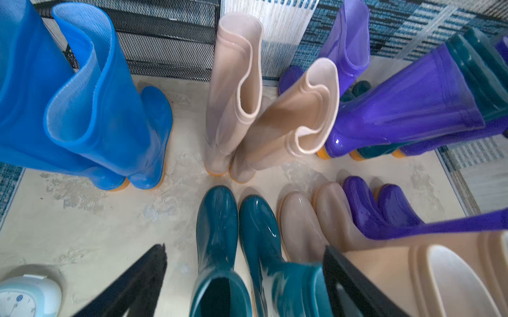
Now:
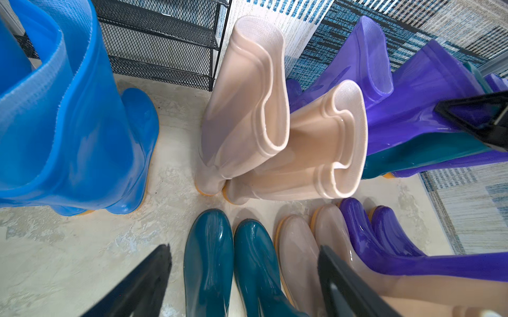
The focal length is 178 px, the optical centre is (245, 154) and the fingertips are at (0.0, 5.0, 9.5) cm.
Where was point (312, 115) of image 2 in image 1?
[295, 93]
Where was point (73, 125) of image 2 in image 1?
[102, 111]
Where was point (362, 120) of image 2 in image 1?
[335, 92]
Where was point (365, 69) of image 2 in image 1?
[343, 47]
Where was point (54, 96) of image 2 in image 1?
[91, 88]
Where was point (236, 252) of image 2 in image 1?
[241, 222]
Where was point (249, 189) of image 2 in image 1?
[246, 163]
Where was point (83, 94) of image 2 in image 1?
[108, 85]
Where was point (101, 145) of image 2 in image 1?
[124, 130]
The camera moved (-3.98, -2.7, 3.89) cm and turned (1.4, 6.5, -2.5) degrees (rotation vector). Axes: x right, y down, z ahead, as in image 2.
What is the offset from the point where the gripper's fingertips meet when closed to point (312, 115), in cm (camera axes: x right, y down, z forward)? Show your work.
In image 1: (295, 93)
Lens distortion: small
Corrected for the turn = (295, 93) rotated by (-1.4, -6.5, 2.5) degrees = (276, 101)
Disparity in x = 276 - 312 = -36 px
Pixels from centre = 276 - 245 = 31 px
Depth = (focal length * move right - pixels from centre * move ahead) / disparity = (178 * (-3.98) - 31 * 3.89) / (-36) = (-708.44 - 120.59) / (-36) = -829.03 / (-36) = 23.0 cm
Right of the camera ≈ 8.7 cm
Down from the camera ≈ -4.7 cm
Offset = (right, down, depth) - fingertips = (8.7, -4.7, 23.0) - (0.0, 5.0, 9.5) = (8.7, -9.7, 13.5) cm
Would the fingertips close on that exact spot? no
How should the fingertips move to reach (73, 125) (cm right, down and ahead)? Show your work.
In image 1: (102, 111)
Lens distortion: small, but non-square pixels can throw off triangulation
Estimated depth ≈ 10.6 cm
Right of the camera = (x - centre x) * depth / focal length = (73 - 245) * 10.6 / 178 = -10.2 cm
Down from the camera = (y - centre y) * depth / focal length = (125 - 154) * 10.6 / 178 = -1.7 cm
Offset = (right, down, depth) - fingertips = (-10.2, -1.7, 10.6) - (0.0, 5.0, 9.5) = (-10.2, -6.7, 1.1) cm
Would the fingertips close on that exact spot? no
